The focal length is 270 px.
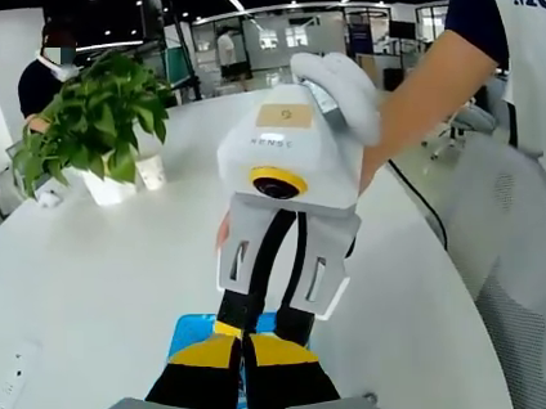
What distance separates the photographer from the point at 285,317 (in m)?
0.152

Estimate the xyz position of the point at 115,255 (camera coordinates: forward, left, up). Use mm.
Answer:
(403, 268, -87)

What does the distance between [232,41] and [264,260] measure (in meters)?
6.348

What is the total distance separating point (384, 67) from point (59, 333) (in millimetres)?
5567

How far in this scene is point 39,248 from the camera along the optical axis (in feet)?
1.442

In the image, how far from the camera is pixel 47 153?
392 millimetres

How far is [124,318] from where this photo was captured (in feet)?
0.955

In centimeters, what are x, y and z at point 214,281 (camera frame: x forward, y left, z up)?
(34.0, 7.6, -10.0)

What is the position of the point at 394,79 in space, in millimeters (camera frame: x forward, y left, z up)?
(4451, -2393, 2389)

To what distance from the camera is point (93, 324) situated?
0.278 m

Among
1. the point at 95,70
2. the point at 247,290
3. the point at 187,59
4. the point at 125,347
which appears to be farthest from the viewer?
the point at 187,59

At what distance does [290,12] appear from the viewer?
16.056ft

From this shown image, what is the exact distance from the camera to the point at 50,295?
1.056 feet

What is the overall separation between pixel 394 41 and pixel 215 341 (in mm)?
5795

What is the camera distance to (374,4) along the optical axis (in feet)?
14.790

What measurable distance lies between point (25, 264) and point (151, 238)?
331 millimetres

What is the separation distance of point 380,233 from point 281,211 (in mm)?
260

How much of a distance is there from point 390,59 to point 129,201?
5347 mm

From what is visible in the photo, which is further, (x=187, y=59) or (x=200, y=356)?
(x=187, y=59)

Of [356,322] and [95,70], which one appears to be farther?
[95,70]

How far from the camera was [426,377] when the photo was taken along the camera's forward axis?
19.3 cm

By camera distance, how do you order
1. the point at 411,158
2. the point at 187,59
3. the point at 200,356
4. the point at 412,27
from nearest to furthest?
the point at 200,356
the point at 187,59
the point at 411,158
the point at 412,27

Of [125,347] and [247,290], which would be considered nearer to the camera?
[247,290]
